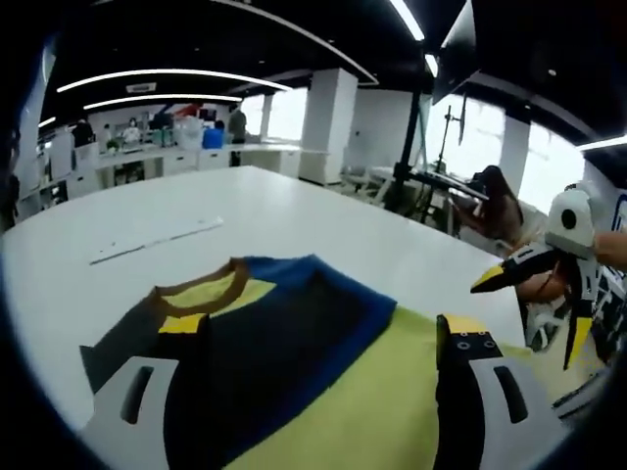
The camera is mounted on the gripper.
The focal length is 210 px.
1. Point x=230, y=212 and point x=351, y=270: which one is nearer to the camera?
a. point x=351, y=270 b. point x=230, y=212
a
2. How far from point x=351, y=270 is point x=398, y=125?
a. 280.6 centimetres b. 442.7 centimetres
b
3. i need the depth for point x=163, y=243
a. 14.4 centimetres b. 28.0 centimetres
b
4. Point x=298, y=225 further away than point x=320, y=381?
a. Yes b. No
a
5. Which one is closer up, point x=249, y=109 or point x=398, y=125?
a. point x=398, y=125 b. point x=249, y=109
a
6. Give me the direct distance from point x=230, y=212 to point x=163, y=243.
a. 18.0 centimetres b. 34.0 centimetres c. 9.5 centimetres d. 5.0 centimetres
a
